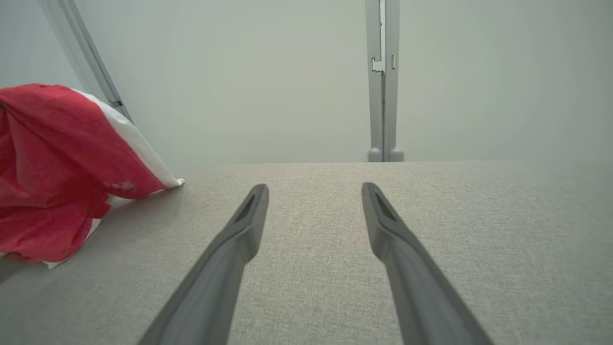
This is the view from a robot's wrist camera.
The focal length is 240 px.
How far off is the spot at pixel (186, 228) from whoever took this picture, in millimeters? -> about 316 mm
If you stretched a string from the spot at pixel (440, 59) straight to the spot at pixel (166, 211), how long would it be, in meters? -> about 0.677 m
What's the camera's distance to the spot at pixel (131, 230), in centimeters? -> about 33.5 cm
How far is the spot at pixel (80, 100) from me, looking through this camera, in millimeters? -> about 247 mm
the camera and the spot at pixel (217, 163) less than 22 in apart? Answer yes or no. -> no
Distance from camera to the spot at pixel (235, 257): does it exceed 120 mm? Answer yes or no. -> no
